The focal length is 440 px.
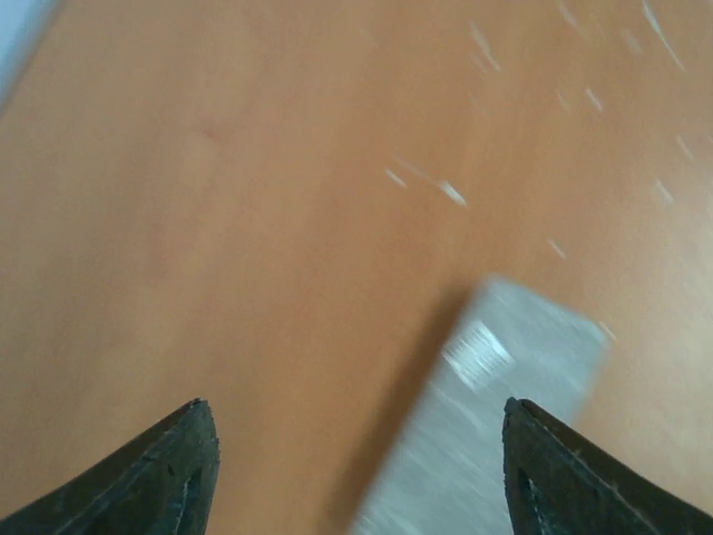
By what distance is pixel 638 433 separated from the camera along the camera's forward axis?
22.9cm

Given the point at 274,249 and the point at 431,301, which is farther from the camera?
the point at 274,249

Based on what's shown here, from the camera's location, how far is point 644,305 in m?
0.244

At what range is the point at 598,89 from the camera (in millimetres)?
279

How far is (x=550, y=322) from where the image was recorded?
0.215 metres

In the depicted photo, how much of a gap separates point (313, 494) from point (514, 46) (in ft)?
1.035

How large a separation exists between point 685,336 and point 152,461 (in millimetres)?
272

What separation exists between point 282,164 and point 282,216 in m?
0.039

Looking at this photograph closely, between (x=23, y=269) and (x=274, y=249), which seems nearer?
(x=274, y=249)

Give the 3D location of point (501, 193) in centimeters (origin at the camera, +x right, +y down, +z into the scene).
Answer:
(9.4, -4.7, 27.3)

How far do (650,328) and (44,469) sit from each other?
38.0cm

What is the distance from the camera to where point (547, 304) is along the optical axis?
0.220 metres

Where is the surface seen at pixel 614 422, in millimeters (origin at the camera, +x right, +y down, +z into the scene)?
(141, 83, 232)

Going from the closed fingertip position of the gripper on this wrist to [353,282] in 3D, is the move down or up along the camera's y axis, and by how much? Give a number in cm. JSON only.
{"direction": "up", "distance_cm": 2.6}

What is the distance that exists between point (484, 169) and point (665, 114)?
0.116m

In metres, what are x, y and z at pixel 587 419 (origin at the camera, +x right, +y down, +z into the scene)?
(0.128, 0.082, 0.235)

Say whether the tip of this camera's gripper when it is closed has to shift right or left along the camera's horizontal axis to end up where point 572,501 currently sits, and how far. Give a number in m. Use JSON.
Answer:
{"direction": "right", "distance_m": 0.033}

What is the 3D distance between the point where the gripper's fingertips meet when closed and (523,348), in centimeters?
14.5

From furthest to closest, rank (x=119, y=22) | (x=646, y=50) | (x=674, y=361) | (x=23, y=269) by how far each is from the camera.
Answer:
(x=119, y=22) → (x=23, y=269) → (x=646, y=50) → (x=674, y=361)

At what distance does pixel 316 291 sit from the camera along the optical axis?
27.8 cm

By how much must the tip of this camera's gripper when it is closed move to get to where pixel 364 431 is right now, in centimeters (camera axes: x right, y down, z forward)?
(0.6, 6.0, 15.7)

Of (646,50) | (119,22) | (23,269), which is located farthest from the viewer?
(119,22)

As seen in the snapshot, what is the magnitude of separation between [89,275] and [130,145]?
0.103m

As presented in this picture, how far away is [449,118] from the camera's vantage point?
0.292 m

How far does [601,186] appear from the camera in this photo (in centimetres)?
26.4

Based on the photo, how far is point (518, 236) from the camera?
265 mm
